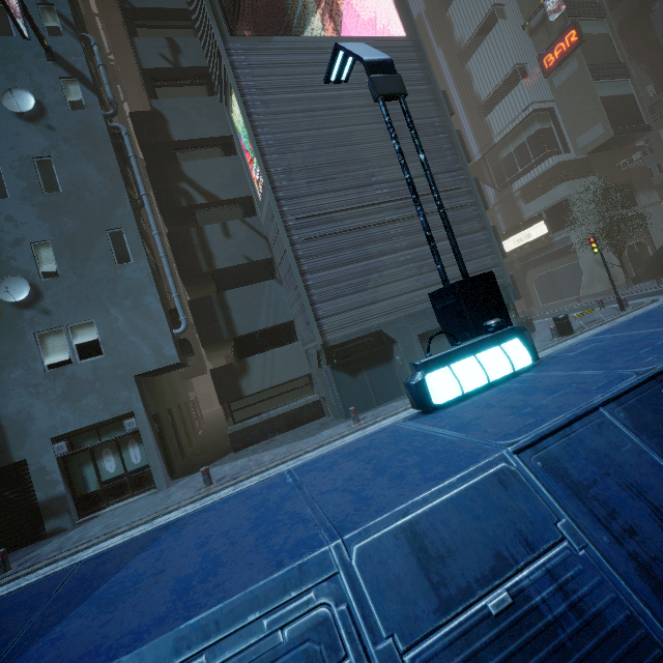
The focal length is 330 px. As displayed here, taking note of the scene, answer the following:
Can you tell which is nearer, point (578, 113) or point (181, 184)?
point (181, 184)

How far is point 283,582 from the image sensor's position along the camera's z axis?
49.5 inches

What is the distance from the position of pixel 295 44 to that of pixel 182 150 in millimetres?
6520

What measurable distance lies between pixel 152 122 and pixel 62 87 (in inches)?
120

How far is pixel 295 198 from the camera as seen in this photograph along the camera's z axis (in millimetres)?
12461

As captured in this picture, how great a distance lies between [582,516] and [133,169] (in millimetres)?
15951

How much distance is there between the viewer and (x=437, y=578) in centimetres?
128

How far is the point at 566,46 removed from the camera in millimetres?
28516

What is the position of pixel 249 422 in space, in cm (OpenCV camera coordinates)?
(-340, 374, 1367)

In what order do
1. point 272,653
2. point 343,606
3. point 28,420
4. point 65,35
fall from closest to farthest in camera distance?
1. point 272,653
2. point 343,606
3. point 28,420
4. point 65,35

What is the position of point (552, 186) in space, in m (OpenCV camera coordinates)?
(20.19, -13.19, 30.27)

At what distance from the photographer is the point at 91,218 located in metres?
11.7

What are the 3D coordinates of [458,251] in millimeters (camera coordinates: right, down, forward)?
(1608, -1017, 4199)

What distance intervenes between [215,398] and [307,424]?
4097cm

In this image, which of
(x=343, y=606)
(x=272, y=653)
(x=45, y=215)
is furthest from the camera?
(x=45, y=215)

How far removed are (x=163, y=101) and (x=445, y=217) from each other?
16.2 metres

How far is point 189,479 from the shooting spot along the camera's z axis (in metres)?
11.6

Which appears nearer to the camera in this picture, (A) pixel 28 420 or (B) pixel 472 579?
(B) pixel 472 579

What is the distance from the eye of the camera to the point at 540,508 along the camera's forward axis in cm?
147

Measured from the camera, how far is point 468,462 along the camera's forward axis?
1.65 m

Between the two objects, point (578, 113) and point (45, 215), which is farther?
point (578, 113)

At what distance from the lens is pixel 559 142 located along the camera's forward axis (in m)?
30.7

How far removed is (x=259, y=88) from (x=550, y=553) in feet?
51.5
